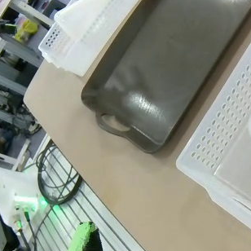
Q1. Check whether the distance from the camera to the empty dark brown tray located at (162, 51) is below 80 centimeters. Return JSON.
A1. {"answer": true}

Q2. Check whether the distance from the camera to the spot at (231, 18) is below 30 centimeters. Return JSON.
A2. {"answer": false}

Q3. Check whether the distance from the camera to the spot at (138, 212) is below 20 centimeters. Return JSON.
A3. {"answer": false}

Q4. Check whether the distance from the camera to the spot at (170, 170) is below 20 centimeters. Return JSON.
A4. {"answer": false}

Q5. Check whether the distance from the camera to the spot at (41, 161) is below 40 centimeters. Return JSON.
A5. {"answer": false}

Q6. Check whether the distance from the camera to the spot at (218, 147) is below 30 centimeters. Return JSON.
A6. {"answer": false}

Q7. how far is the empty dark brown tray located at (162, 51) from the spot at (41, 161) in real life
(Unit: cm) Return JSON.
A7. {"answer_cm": 60.7}

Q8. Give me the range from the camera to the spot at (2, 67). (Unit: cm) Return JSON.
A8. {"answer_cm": 273.4}

